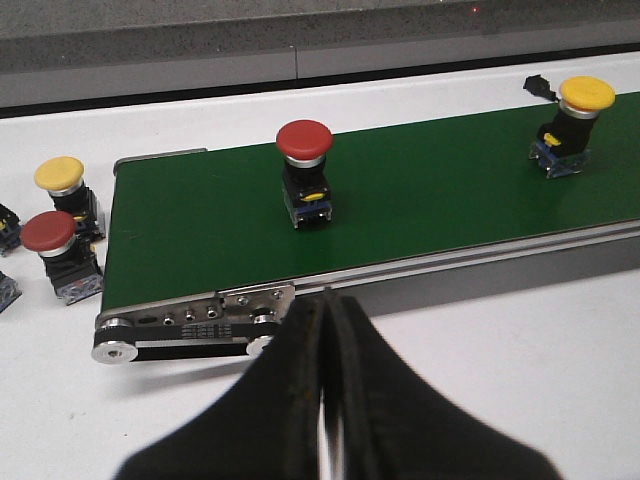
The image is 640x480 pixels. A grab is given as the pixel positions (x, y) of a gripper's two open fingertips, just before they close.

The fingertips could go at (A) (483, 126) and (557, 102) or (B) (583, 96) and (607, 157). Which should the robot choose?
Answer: B

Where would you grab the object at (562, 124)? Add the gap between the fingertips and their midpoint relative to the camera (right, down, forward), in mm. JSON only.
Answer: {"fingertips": [[522, 119], [624, 125]], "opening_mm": 75, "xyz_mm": [193, -73, 379]}

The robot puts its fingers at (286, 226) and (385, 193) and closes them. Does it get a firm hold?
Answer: No

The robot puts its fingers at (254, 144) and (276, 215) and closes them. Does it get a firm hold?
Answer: No

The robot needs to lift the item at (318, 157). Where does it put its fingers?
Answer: [[262, 172], [347, 169]]

